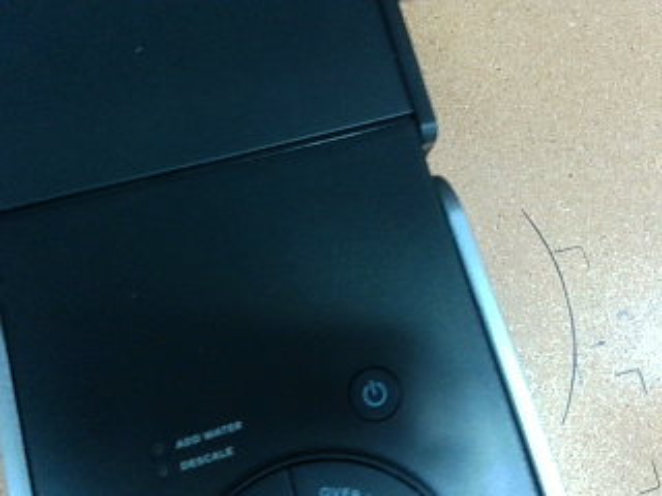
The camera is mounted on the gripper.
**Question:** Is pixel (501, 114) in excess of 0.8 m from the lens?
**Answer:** Nope

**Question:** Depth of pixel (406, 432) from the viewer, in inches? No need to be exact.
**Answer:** ~6 in

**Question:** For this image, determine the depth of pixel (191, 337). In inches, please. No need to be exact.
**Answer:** ~6 in

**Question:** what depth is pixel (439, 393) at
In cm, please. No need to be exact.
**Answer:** ~15 cm

